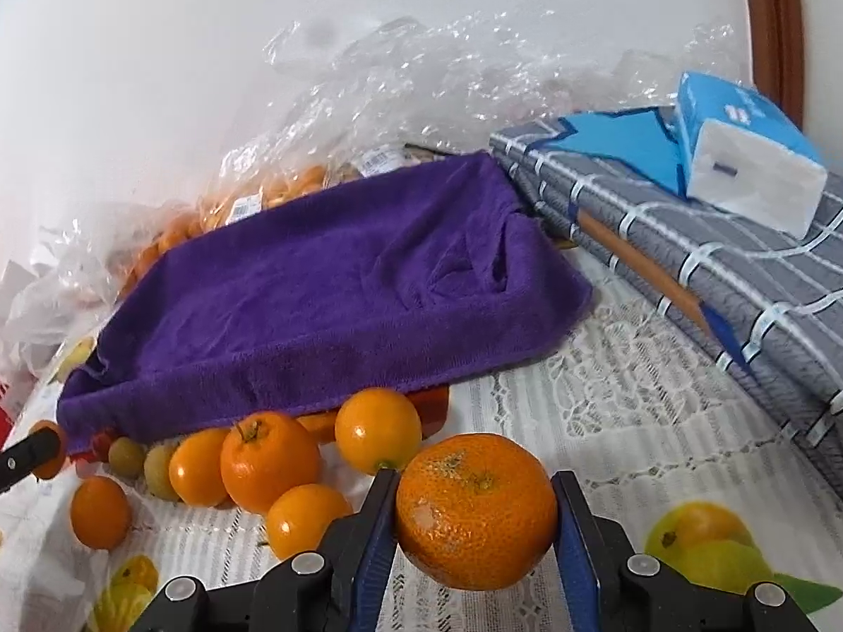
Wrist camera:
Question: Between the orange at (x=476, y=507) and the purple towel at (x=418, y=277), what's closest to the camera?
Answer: The orange.

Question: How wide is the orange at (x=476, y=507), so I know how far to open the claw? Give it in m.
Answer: About 0.039 meters.

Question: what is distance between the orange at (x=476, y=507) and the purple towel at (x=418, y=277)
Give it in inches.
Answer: About 7.3 inches.

